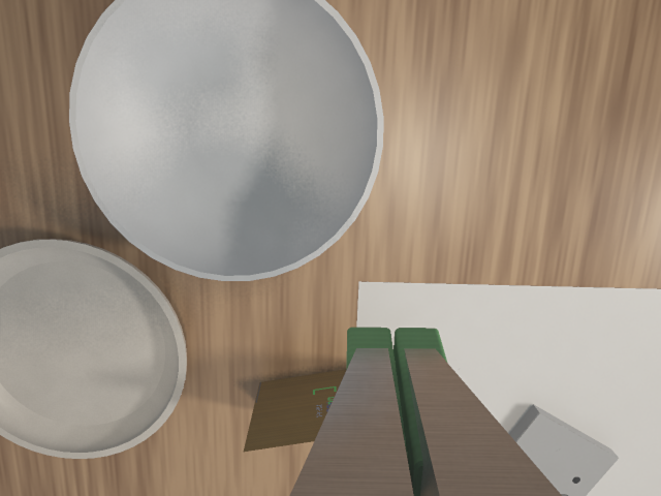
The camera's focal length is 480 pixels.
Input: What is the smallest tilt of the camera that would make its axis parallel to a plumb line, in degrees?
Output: 15 degrees
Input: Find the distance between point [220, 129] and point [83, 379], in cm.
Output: 18 cm
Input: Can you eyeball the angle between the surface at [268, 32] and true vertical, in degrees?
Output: 52 degrees
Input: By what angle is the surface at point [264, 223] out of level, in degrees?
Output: 37 degrees
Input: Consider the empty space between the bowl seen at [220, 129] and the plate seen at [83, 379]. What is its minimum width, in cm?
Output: 3 cm
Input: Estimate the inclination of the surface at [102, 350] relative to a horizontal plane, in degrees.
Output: 0 degrees
